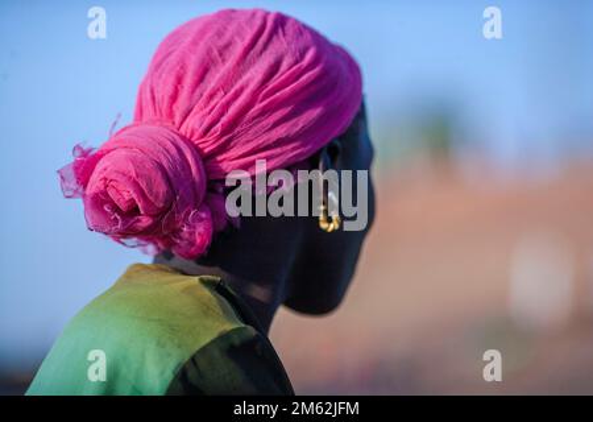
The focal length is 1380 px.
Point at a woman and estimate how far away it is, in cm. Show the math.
Location: (189, 220)
Edge pixels: (139, 392), (291, 20)
Apparent size = sqrt((291 - 139)^2 + (392 - 20)^2) = 402 px
Physical size ≈ 32.2 cm
Depth = focal length * physical size / apparent size = 1380 * 32.2 / 402 = 110.5 cm
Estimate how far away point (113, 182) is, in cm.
106.2
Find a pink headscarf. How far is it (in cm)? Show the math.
Location: (212, 125)
Edge pixels: (88, 223), (326, 38)
Apparent size = sqrt((326 - 88)^2 + (223 - 38)^2) = 301 px
Physical size ≈ 24.2 cm
Depth = focal length * physical size / apparent size = 1380 * 24.2 / 301 = 111.0 cm
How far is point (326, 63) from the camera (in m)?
1.16
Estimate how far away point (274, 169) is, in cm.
112.0
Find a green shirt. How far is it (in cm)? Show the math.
Location: (164, 343)
Edge pixels: (53, 346), (266, 340)
Apparent size = sqrt((266 - 53)^2 + (346 - 340)^2) = 213 px
Physical size ≈ 15.6 cm
Depth = focal length * physical size / apparent size = 1380 * 15.6 / 213 = 101.1 cm
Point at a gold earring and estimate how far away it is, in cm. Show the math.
Location: (326, 198)
Edge pixels: (322, 150), (330, 232)
Apparent size = sqrt((330 - 322)^2 + (232 - 150)^2) = 82 px
Physical size ≈ 6.9 cm
Depth = focal length * physical size / apparent size = 1380 * 6.9 / 82 = 116.1 cm
